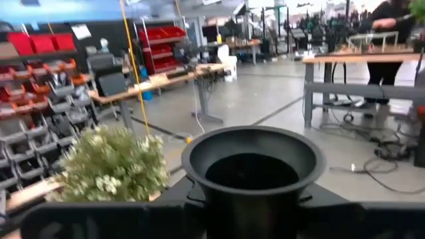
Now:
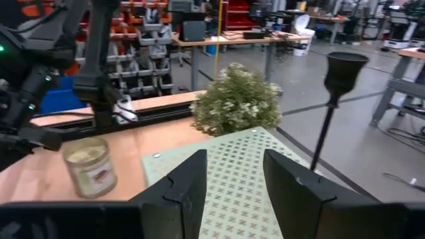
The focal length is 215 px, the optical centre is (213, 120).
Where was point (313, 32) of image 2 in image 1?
[235, 58]
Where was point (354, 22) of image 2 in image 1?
[267, 42]
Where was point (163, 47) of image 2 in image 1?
[83, 108]
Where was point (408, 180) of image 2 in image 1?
[349, 168]
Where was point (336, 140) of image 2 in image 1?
hidden
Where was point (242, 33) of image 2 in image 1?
[165, 75]
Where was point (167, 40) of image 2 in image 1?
[85, 100]
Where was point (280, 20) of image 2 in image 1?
[205, 53]
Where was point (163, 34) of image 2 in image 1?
[79, 95]
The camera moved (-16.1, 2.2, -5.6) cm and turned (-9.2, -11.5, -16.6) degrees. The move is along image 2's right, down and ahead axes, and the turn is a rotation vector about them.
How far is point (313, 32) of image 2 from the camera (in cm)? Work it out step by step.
Match in image 1: (235, 58)
Lens distortion: small
With the camera's turn undone = (235, 58) rotated by (9.2, 11.5, 16.6) degrees = (307, 31)
Disparity in x = 307 - 313 = -6 px, too small to triangulate
Depth: about 485.6 cm
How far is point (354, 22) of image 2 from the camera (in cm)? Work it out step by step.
Match in image 1: (267, 42)
Lens distortion: small
With the camera's turn undone = (267, 42) rotated by (9.2, 11.5, 16.6) degrees = (351, 21)
Disparity in x = 351 - 354 = -3 px, too small to triangulate
Depth: about 525.5 cm
